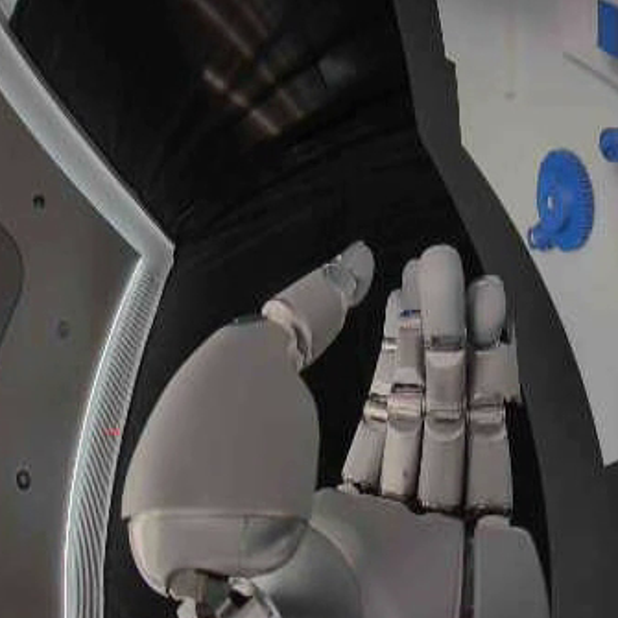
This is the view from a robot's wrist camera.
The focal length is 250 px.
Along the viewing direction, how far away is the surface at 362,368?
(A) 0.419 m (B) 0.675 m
B
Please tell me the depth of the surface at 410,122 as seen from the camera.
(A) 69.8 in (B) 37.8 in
B
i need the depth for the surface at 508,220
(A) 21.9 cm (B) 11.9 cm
A
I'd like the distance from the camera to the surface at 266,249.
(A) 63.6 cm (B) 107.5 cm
B
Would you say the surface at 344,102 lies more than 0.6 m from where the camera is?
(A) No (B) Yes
B
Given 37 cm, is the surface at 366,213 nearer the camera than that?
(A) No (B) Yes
A
